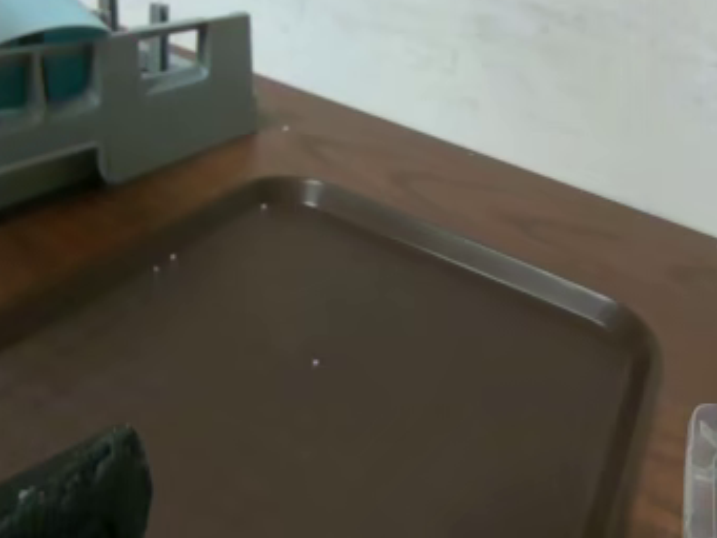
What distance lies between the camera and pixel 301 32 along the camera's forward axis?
2.200ft

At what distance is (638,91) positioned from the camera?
0.537 meters

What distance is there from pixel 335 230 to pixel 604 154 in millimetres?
261

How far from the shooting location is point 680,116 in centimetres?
52.8

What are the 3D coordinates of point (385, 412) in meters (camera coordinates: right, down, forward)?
(0.015, 0.070, 0.339)

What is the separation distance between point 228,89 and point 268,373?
27.8 centimetres

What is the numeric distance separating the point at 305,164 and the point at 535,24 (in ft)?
0.745

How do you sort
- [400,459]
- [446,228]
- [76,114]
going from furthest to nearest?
[446,228]
[76,114]
[400,459]

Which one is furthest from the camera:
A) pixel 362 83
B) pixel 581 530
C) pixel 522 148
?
pixel 362 83

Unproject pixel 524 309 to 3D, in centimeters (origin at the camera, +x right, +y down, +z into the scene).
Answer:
(10.6, 2.6, 42.5)

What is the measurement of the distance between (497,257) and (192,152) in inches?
9.71

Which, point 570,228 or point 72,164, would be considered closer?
point 72,164

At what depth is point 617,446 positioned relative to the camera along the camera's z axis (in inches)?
13.22

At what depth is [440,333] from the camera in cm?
39.7

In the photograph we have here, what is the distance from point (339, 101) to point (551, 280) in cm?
33.4

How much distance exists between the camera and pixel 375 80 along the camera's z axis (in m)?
0.653

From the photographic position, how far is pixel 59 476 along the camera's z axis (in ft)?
0.288

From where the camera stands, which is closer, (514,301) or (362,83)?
(514,301)

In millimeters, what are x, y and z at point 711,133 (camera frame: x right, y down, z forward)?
(291, -112, 521)

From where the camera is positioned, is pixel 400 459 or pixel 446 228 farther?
pixel 446 228

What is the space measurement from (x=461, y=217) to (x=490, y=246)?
43 mm

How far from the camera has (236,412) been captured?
1.083ft

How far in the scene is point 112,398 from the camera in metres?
0.329
